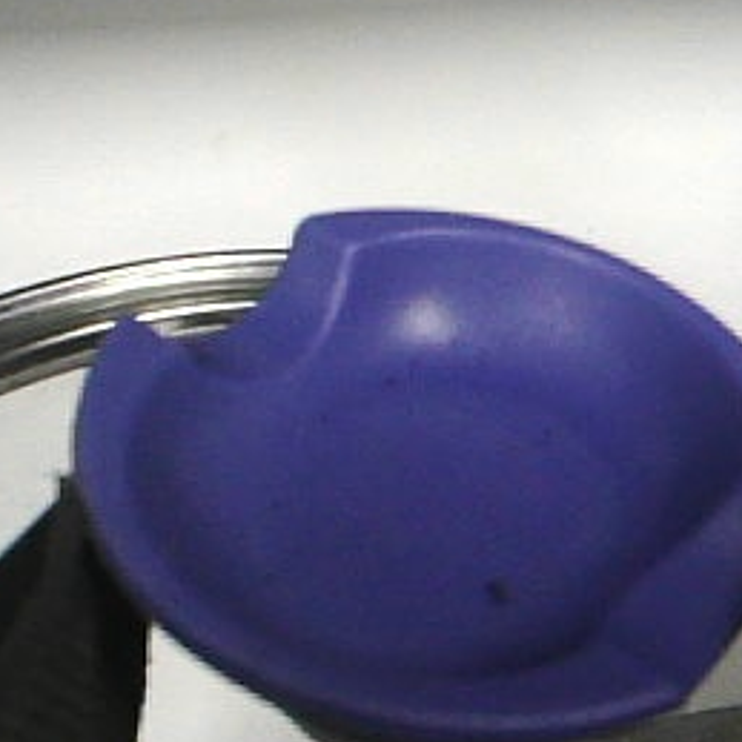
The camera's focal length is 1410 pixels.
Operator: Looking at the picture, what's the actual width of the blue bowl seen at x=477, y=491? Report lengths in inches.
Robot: I'd say 2.0 in.
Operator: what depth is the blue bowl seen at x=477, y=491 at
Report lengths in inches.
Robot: Roughly 4.9 in.
